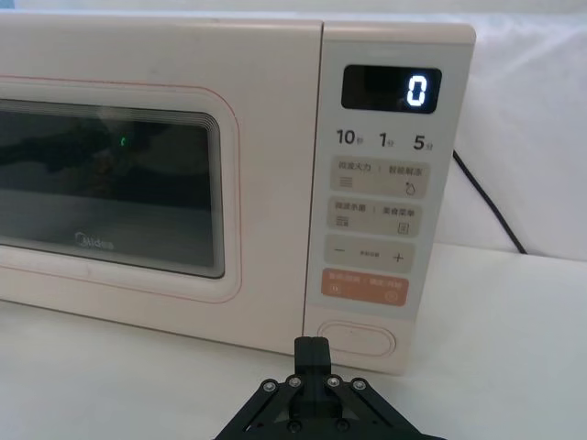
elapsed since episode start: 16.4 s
How far does the surface at (28, 208) lie from the point of view of this shot (centimeters)? A rough figure will do. Answer in a sentence.
The depth is 29 centimeters.
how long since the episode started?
16.4 s
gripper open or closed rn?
Looks closed
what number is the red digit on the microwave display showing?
The digit is white, not red, and it shows 0.
Which is farther out, the surface at (564, 134) or the surface at (271, 175)? Tell me briefly.
Farther: the surface at (564, 134)
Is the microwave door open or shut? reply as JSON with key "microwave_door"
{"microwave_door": "shut"}
